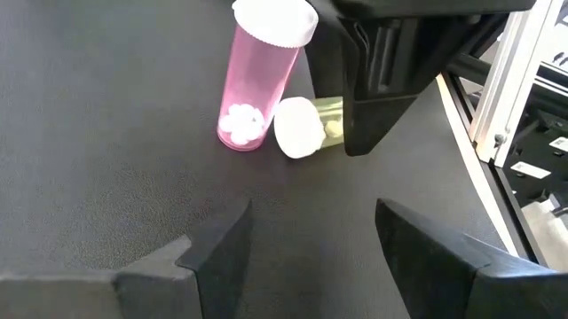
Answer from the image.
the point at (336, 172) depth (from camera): 14.0 centimeters
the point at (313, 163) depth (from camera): 13.9 centimeters
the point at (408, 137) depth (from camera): 17.6 centimeters
